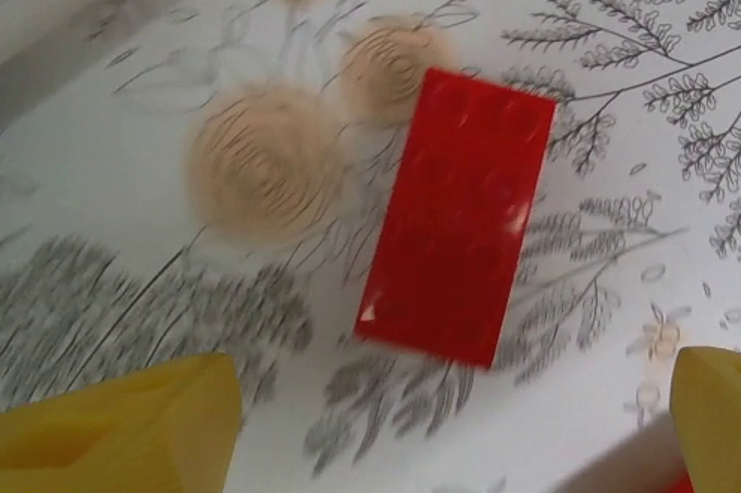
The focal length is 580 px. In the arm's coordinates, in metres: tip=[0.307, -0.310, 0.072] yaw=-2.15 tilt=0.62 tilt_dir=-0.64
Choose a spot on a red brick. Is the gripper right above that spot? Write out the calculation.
Red brick: pixel (457, 215)
Spot straight below the gripper: (448, 345)
Offset right in the image ~ 0.002 m
Offset up in the image ~ 0.028 m
Image right, in the arm's axes = (cos(yaw), sin(yaw)) = (cos(-2.15), sin(-2.15)) = (-0.547, -0.837)
Image up, in the arm's axes = (-sin(yaw), cos(yaw)) = (0.837, -0.547)
Move = offset right * image right + offset up * image up = 0.002 * (-0.547, -0.837) + 0.028 * (0.837, -0.547) = (0.022, -0.017) m
New position = tip + move = (0.307, -0.310) + (0.022, -0.017) = (0.329, -0.327) m
Length of the move = sqrt(0.022**2 + (-0.017)**2) = 0.028 m
Lined up (within 0.02 m)? 0.028 >= 0.02, so no
